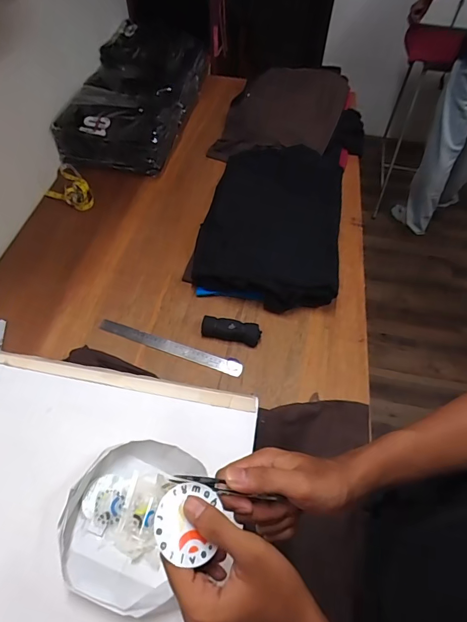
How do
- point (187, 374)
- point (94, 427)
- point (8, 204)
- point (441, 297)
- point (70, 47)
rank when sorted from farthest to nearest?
1. point (441, 297)
2. point (70, 47)
3. point (8, 204)
4. point (187, 374)
5. point (94, 427)

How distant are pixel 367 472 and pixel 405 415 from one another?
1419 mm

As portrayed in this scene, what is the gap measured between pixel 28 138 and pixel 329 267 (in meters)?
0.861

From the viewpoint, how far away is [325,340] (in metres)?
0.871

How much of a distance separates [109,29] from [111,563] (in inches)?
60.84

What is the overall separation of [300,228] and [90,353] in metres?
0.570

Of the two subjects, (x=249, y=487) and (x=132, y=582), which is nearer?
(x=249, y=487)

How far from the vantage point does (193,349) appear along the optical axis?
32.69 inches

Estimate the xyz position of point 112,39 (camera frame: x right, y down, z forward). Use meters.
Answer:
(-0.411, -0.921, 1.317)

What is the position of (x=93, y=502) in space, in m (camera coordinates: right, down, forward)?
(-0.179, 0.245, 0.497)

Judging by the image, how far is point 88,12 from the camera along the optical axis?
1.183 m

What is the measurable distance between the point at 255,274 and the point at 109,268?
0.361 metres

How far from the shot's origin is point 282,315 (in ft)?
2.956

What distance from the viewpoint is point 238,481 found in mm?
323

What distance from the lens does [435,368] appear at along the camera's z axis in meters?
1.746

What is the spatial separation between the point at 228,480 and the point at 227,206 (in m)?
0.756

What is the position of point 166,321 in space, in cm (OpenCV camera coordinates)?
(-15.2, 2.3, 87.8)

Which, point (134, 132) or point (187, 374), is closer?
point (187, 374)

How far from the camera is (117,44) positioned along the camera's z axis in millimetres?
1304

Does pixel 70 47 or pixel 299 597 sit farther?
pixel 70 47

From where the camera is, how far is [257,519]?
342 mm

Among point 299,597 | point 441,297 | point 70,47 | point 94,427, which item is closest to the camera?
point 299,597

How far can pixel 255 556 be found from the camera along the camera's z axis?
0.291 m
